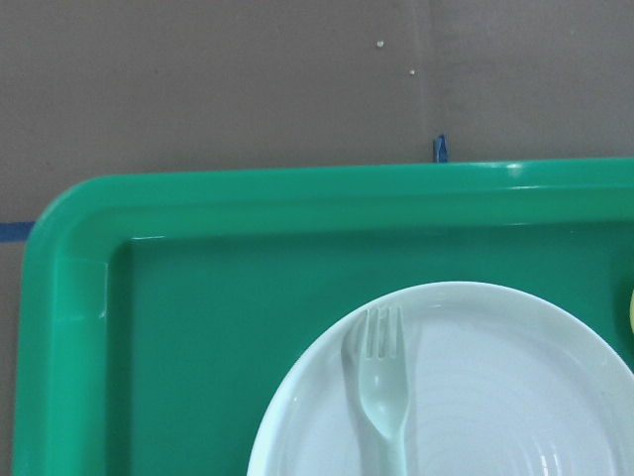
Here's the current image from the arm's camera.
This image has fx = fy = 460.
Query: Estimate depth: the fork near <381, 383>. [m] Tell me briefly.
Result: Roughly 0.207 m.
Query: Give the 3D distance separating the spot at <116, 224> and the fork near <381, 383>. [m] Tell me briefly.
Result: Close to 0.138 m.
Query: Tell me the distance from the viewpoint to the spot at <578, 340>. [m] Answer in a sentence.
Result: Its depth is about 0.211 m.
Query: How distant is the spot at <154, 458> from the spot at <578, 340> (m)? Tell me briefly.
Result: Around 0.200 m.
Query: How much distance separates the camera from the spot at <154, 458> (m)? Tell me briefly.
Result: About 0.205 m from the camera.
